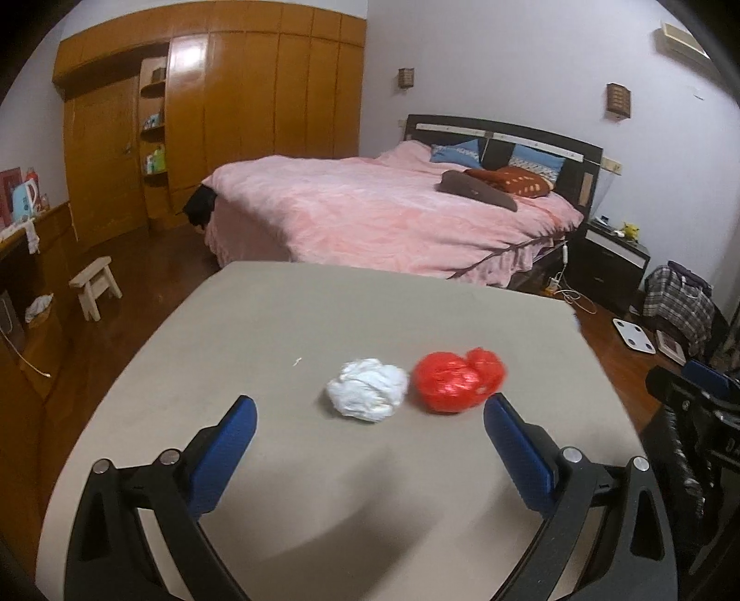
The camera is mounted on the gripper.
From the lens, the spot at (298, 254) is about 0.54m away.
From the lens, the spot at (588, 323) is about 1.24m away.
From the lens, the spot at (577, 417) is about 0.22m away.
From the lens, the spot at (368, 146) is about 3.04m away.
From the lens, the spot at (591, 404) is about 0.23m away.
